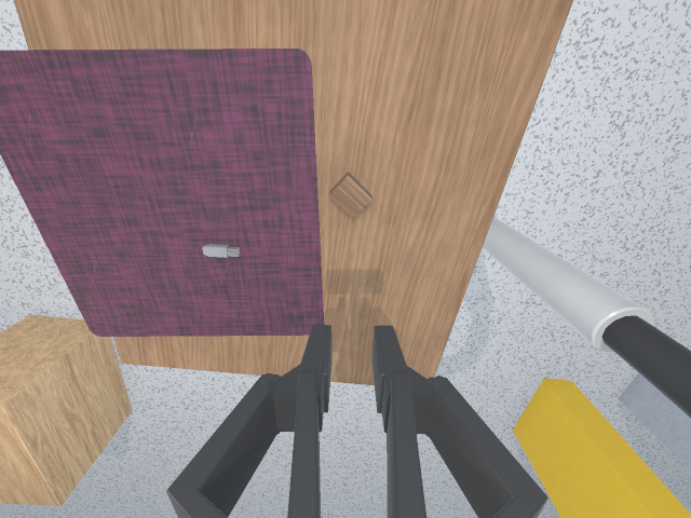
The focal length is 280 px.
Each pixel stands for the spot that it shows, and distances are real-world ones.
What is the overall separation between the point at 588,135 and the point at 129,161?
1267mm

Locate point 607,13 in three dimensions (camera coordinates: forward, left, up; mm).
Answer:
(795, -748, 702)

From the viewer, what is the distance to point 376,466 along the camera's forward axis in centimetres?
175.7

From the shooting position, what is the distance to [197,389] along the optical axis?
4.753 ft

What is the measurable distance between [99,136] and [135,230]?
11.7 centimetres

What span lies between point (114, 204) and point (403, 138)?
1.242ft

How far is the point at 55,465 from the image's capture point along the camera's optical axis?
1.08 metres

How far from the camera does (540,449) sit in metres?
1.39

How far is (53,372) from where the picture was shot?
3.387 feet

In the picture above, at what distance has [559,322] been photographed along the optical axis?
127.0 centimetres

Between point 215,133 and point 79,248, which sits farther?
point 79,248

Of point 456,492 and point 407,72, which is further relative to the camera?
point 456,492

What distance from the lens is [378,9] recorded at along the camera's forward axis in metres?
0.28

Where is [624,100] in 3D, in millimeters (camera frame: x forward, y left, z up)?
(890, -892, 505)

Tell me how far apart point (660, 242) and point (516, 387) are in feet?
2.93

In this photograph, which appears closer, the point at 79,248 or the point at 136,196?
the point at 136,196

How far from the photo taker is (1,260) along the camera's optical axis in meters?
1.12
